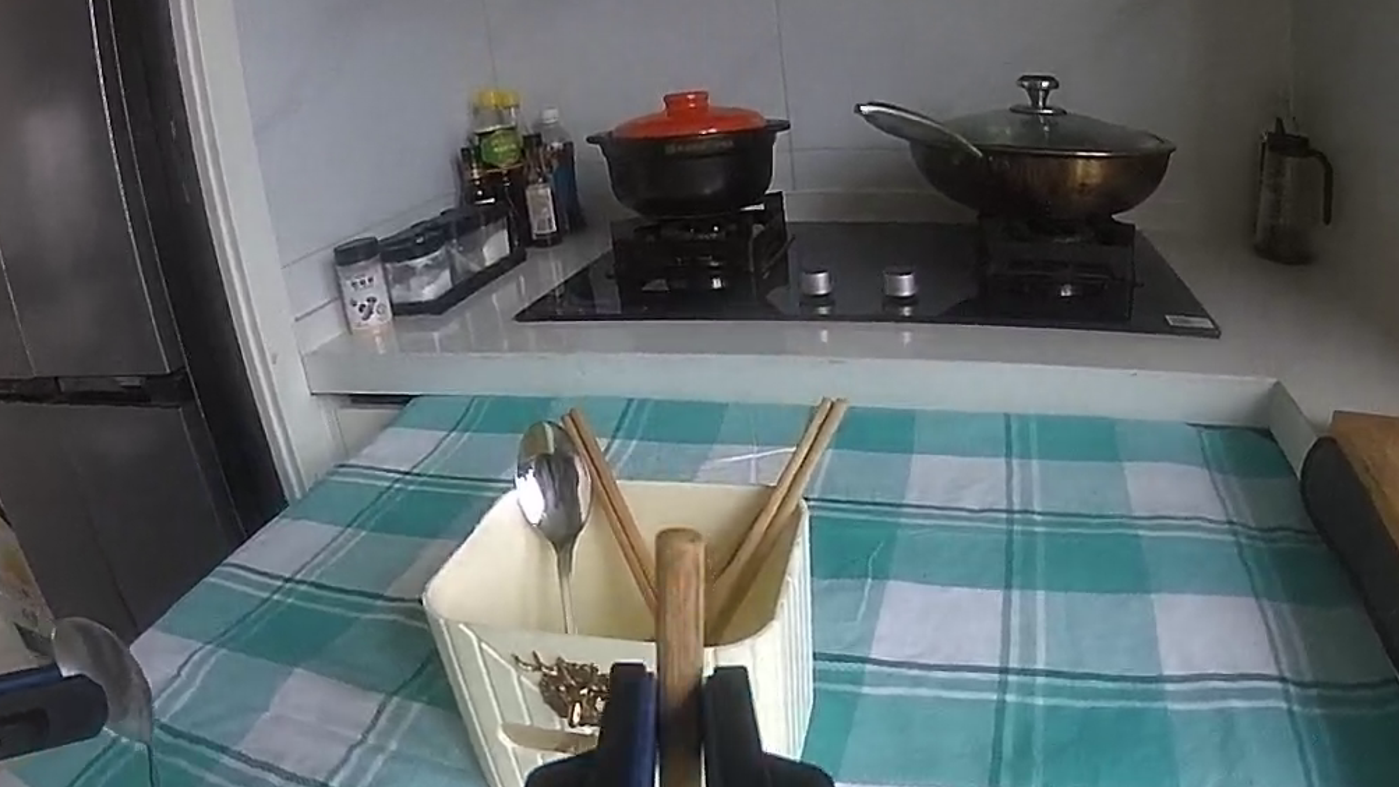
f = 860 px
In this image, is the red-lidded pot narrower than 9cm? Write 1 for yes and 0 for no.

0

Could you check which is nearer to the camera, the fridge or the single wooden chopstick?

The single wooden chopstick.

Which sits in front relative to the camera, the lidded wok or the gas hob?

The lidded wok.

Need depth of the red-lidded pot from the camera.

94.8cm.

